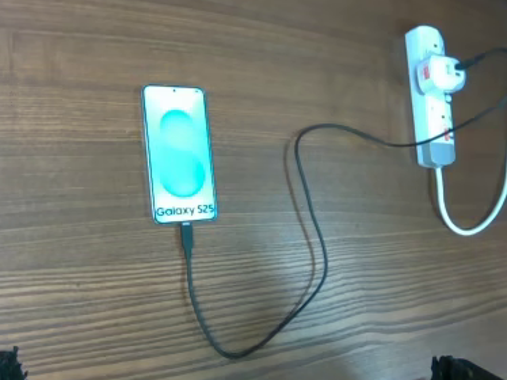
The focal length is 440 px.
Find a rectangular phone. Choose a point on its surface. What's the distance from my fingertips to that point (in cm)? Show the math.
Where the fingertips would meet: at (232, 378), depth ≈ 9.5 cm
Rectangular phone: at (174, 105), depth ≈ 46.8 cm
Ahead = object depth - fingertip depth = 46.8 - 9.5 = 37.3 cm
Right of the fingertips ≈ -6.6 cm
Down from the fingertips ≈ -15.8 cm
Total distance = √(ahead² + right² + down²) = √(37.3² + (-6.6)² + (-15.8)²) = 41.0 cm
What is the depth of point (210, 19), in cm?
50.6
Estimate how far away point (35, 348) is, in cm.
39.4
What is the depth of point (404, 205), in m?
0.623
